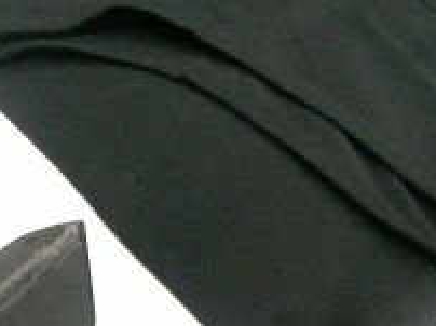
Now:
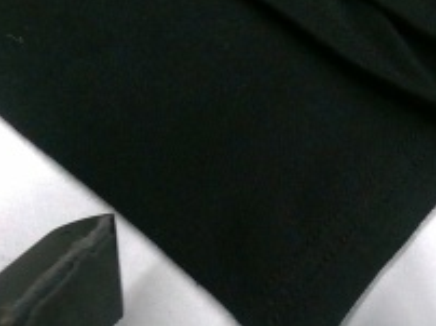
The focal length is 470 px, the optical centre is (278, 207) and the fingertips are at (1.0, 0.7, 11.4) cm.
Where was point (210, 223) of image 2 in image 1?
out of view
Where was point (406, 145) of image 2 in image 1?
[412, 282]
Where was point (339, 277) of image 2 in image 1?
out of view
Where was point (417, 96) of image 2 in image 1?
[421, 244]
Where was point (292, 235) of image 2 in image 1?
out of view
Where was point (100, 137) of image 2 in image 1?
[183, 253]
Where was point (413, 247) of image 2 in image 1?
out of view
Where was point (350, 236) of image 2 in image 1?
out of view
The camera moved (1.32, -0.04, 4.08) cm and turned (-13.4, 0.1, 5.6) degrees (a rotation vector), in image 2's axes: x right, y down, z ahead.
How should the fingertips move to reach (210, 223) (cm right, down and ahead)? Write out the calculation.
Match in image 1: out of view, so can't triangulate
Estimated depth: about 11.9 cm
Right of the camera = (x - centre x) * depth / focal length = (210 - 278) * 11.9 / 470 = -1.7 cm
Down from the camera = (y - centre y) * depth / focal length = (223 - 207) * 11.9 / 470 = 0.4 cm
Offset = (right, down, depth) - fingertips = (-1.7, 0.4, 11.9) - (1.0, 0.7, 11.4) = (-2.7, -0.3, 0.5) cm
Would closing now pinch that exact spot? maybe
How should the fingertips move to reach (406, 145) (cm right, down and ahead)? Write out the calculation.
Match in image 1: (412, 282)
Lens distortion: small, but there's too little parallax to triangulate reliably
Estimated depth: about 14.2 cm
Right of the camera = (x - centre x) * depth / focal length = (406 - 278) * 14.2 / 470 = 3.9 cm
Down from the camera = (y - centre y) * depth / focal length = (145 - 207) * 14.2 / 470 = -1.9 cm
Offset = (right, down, depth) - fingertips = (3.9, -1.9, 14.2) - (1.0, 0.7, 11.4) = (2.9, -2.6, 2.8) cm
Would closing now pinch that exact spot? no
